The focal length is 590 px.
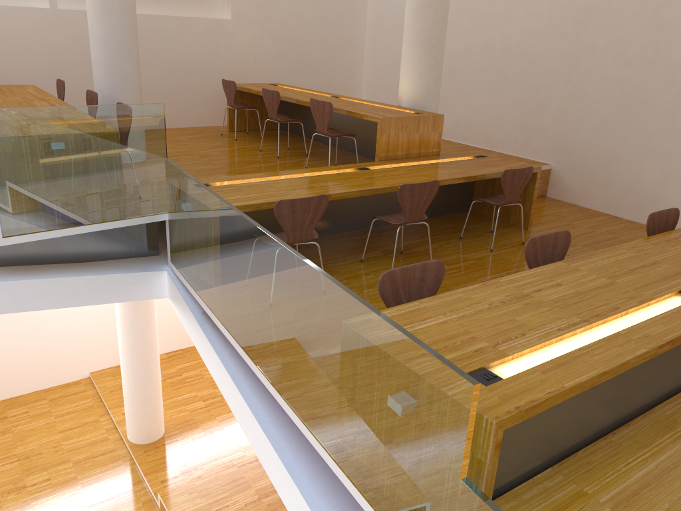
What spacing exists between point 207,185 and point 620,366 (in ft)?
9.77

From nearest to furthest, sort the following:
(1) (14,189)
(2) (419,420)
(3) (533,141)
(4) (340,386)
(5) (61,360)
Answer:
(2) (419,420) → (4) (340,386) → (1) (14,189) → (3) (533,141) → (5) (61,360)

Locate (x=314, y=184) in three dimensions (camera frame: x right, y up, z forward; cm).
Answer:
(-19, 52, 432)

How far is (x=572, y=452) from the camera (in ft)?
6.95

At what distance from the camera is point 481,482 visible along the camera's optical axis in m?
1.82

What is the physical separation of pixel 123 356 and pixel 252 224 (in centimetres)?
433

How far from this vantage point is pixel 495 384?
6.29ft

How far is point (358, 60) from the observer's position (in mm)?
9126

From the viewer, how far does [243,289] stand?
310 centimetres

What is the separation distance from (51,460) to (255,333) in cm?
496

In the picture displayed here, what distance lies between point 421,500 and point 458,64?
22.0 feet

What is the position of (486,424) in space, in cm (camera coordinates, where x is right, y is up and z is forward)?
(44, -50, 176)

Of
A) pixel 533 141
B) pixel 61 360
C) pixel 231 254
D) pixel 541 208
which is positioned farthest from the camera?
pixel 61 360

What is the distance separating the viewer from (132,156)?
3977 mm

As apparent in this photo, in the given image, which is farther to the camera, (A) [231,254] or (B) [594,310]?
(A) [231,254]

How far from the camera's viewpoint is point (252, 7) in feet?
25.9

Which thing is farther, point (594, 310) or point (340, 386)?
point (594, 310)

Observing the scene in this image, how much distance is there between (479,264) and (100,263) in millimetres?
2854

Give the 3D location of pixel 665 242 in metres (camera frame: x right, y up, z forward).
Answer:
(1.89, 0.08, 3.43)

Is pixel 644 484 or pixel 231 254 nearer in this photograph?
pixel 644 484

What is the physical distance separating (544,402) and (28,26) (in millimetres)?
6892

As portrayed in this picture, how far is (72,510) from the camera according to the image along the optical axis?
19.7ft

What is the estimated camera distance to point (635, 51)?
5.74 metres
